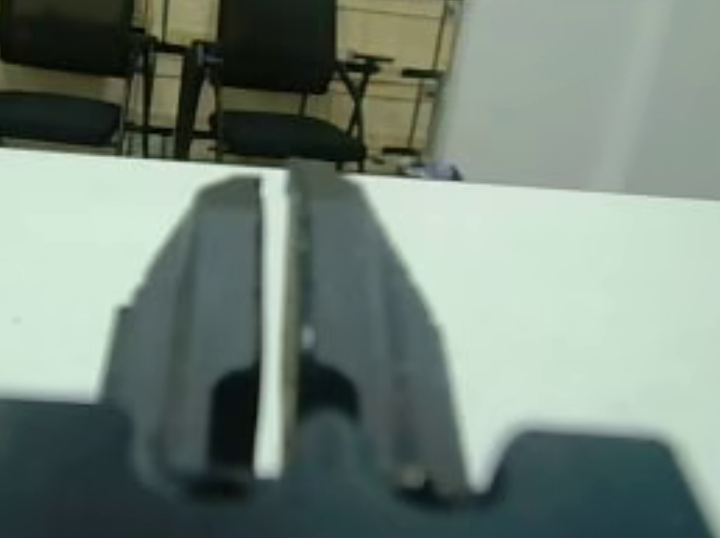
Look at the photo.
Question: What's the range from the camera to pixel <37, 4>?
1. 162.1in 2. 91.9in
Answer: 2

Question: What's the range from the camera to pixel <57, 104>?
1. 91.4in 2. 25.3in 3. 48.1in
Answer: 1

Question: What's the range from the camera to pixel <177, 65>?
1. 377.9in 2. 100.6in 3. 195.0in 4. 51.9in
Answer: 2

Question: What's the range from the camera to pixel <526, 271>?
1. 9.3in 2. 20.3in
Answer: 2

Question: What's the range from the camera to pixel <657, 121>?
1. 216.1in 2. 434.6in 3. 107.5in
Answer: 3

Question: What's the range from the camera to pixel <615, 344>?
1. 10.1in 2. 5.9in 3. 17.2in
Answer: 3

